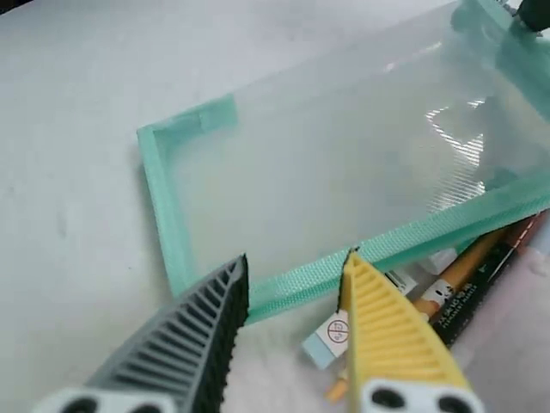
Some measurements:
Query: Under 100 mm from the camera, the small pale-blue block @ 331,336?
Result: No
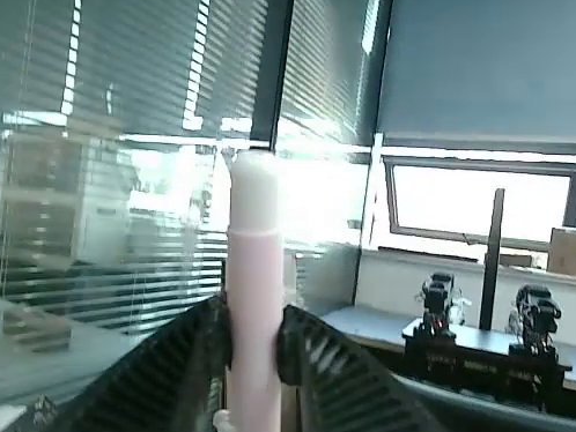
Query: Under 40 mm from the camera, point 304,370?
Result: No
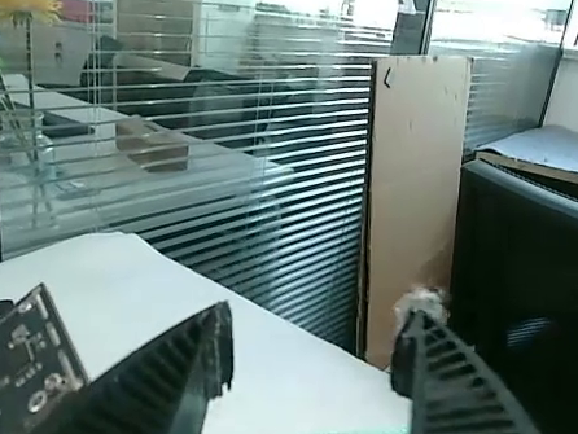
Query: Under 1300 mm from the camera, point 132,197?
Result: Yes
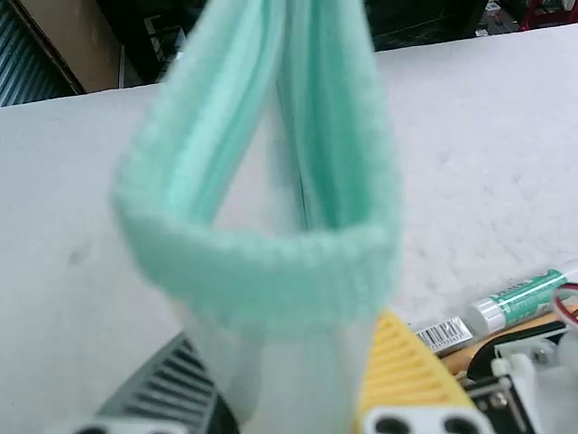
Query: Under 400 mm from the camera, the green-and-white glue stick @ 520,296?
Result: Yes
